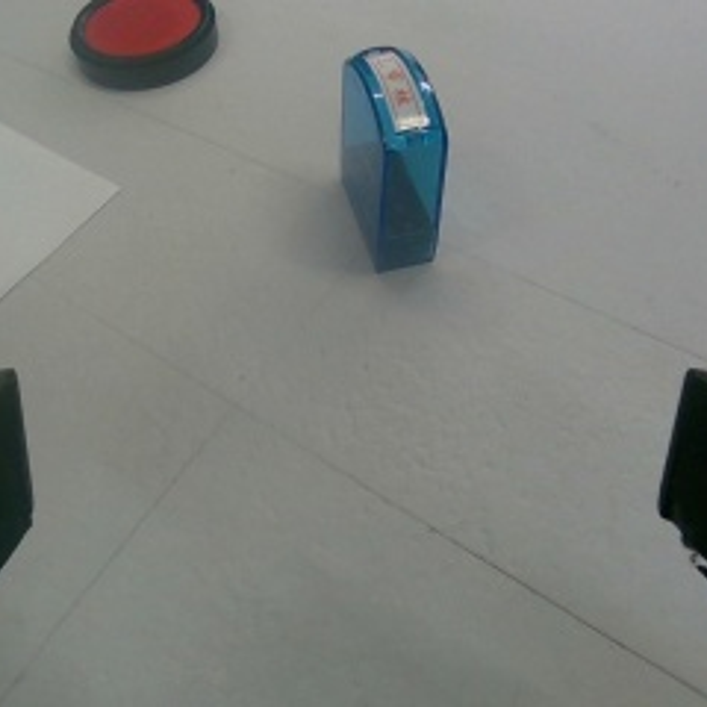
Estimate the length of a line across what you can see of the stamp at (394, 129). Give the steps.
Physical size ~ 6.9 cm
Edge pixels: (394, 48), (394, 269)
Apparent size = 269 - 48 = 221 px
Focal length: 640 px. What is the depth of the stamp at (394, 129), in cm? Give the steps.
Distance = focal length * physical size / apparent size = 640 * 6.9 / 221 = 20.0 cm
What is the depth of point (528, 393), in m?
0.19
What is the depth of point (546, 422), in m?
0.19
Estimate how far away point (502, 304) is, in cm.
21.2
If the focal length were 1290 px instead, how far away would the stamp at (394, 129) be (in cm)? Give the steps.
Distance = focal length * physical size / apparent size = 1290 * 6.9 / 221 = 40.3 cm
